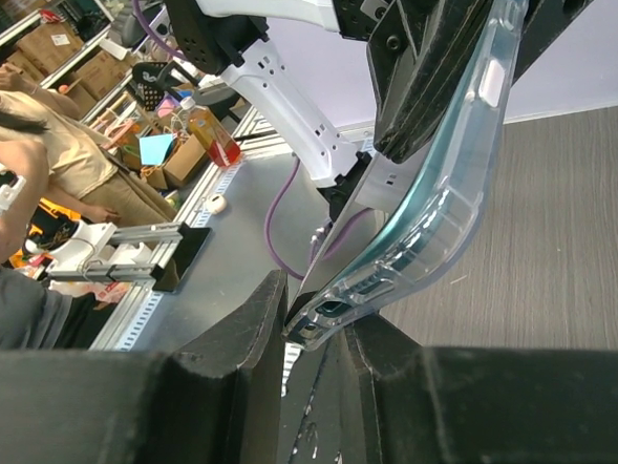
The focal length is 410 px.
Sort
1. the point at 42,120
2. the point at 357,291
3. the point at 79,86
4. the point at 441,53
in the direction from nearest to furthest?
the point at 357,291 → the point at 441,53 → the point at 42,120 → the point at 79,86

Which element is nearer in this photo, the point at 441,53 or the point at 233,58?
the point at 441,53

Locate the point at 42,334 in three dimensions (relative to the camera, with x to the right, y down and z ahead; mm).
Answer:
(-641, 246, 990)

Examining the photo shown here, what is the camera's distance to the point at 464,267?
0.544 m

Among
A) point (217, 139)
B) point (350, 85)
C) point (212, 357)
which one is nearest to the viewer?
point (212, 357)

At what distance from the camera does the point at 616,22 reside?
57.6 cm

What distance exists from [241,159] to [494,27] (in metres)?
0.942

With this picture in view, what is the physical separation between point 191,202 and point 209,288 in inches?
12.68

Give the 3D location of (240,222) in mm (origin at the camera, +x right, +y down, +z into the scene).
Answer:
(-140, -21, 852)

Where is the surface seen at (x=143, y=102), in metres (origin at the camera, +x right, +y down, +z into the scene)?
(-1.333, -1.043, 3.318)

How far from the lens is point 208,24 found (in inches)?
16.76

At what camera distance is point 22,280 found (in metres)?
1.036

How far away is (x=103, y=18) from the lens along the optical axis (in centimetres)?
374.6

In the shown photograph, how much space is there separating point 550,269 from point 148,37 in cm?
71.4

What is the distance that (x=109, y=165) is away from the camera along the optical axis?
1656 millimetres

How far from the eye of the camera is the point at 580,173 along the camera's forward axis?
0.551 m

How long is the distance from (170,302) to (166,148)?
2335mm

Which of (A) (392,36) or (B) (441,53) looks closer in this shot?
(B) (441,53)

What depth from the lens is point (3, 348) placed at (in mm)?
910

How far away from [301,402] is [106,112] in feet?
10.729

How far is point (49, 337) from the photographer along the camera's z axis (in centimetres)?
99.6

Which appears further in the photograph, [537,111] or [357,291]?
[537,111]

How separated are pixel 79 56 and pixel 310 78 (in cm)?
348.1
